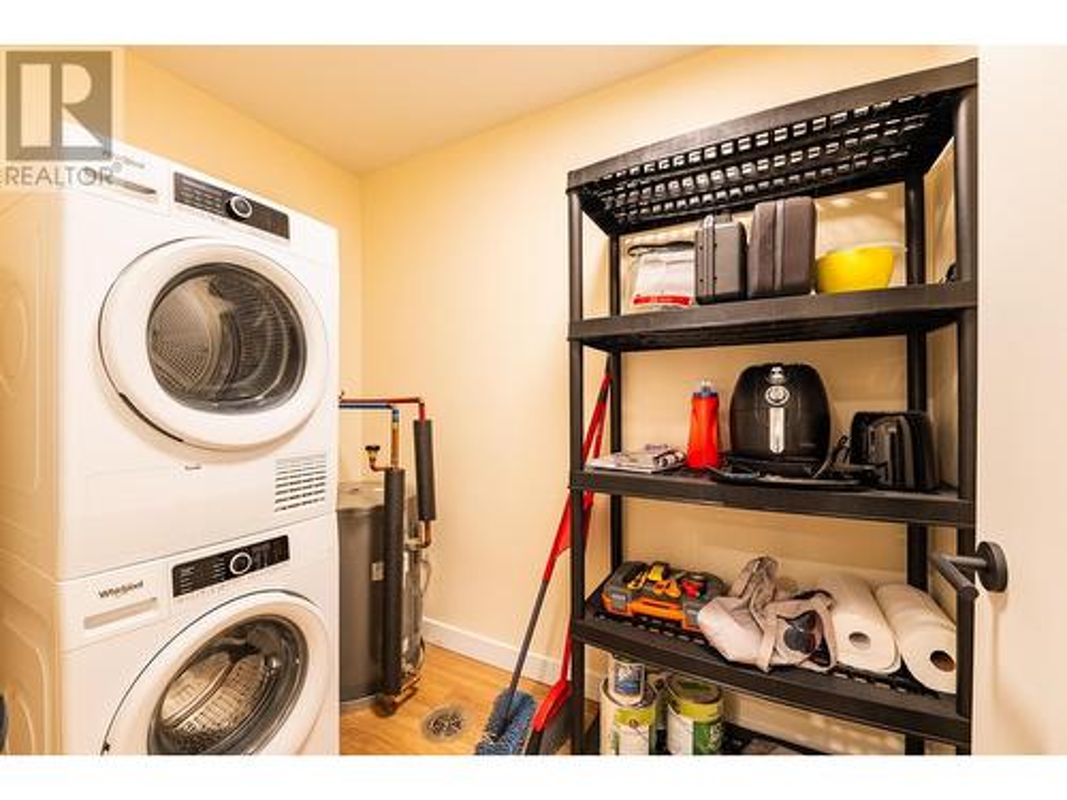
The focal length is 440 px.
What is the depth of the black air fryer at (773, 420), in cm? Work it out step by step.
Opposite edges: (780, 362), (780, 474)
Real span ~ 27.1 cm
Apparent span = 474 - 362 = 112 px
Depth = focal length * real span / apparent span = 440 * 27.1 / 112 = 106.5 cm
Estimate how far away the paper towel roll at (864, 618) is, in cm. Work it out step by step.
Opposite edges: (846, 573), (873, 675)
Real span ~ 23.1 cm
Apparent span = sqrt((873 - 846)**2 + (675 - 573)**2) = 106 px
Depth = focal length * real span / apparent span = 440 * 23.1 / 106 = 95.9 cm
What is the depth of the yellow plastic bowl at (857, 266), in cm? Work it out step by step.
Opposite edges: (816, 272), (896, 263)
Real span ~ 17.4 cm
Apparent span = sqrt((896 - 816)**2 + (272 - 263)**2) = 81 px
Depth = focal length * real span / apparent span = 440 * 17.4 / 81 = 94.5 cm
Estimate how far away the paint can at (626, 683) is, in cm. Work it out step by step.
Opposite edges: (626, 658), (626, 705)
Real span ~ 13.2 cm
Apparent span = 705 - 658 = 47 px
Depth = focal length * real span / apparent span = 440 * 13.2 / 47 = 123.6 cm
